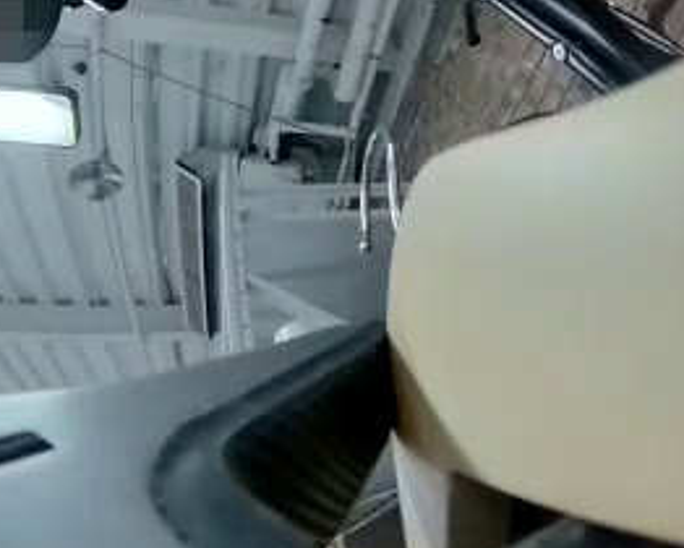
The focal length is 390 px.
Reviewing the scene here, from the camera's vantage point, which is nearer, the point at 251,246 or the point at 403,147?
the point at 251,246

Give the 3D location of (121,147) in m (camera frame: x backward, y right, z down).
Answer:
(-1.775, -1.082, -0.539)

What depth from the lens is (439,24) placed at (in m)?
1.14

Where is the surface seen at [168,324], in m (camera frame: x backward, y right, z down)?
(-2.735, -1.158, 0.376)

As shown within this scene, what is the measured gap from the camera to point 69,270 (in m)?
2.35

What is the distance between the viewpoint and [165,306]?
2777 millimetres

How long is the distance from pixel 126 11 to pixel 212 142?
78.7 centimetres

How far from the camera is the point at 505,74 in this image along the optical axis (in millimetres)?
888

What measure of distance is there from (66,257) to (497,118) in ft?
8.13

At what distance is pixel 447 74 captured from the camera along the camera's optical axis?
114.7 centimetres

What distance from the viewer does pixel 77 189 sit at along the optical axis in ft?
4.58

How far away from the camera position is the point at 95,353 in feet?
9.76

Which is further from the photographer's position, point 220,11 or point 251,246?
point 220,11

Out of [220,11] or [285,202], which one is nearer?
[285,202]

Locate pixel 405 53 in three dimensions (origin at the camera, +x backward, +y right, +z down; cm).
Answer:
(-140.3, 24.1, -88.0)

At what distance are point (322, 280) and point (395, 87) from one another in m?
0.94

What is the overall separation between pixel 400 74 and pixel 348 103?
254 mm

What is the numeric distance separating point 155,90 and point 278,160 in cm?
65.2

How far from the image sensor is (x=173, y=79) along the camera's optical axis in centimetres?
156.4

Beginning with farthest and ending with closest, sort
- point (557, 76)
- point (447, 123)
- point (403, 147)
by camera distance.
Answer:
point (403, 147)
point (447, 123)
point (557, 76)

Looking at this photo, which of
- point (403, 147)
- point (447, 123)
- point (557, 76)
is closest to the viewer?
point (557, 76)

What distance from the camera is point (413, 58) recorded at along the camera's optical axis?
52.96 inches

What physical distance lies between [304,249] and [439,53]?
82.7 centimetres
